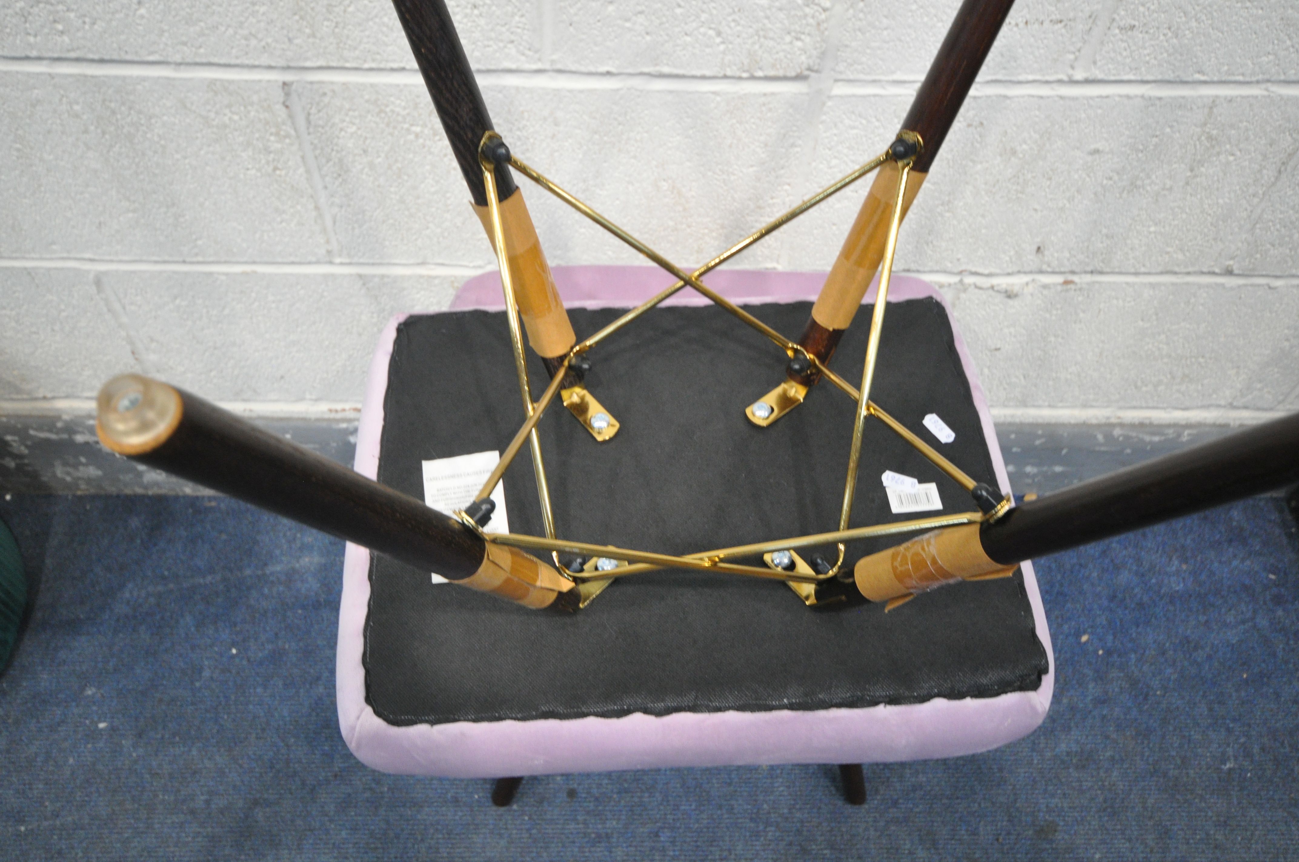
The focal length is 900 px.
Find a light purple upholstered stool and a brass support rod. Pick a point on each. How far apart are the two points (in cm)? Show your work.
Light purple upholstered stool: pixel (670, 728), depth ~ 57.1 cm
Brass support rod: pixel (816, 540), depth ~ 53.9 cm
Difference across the image ~ 15.0 cm
Depth difference = 57.1 - 53.9 = 3.2 cm
Distance = sqrt(difference across the image**2 + depth difference**2) = sqrt(15.0**2 + 3.2**2) = 15.3 cm
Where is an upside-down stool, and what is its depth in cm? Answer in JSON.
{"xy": [681, 500], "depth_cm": 64.5}
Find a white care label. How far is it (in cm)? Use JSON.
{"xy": [464, 488], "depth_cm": 64.8}
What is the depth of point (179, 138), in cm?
75.6
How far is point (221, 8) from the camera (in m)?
0.67
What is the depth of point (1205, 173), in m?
0.79
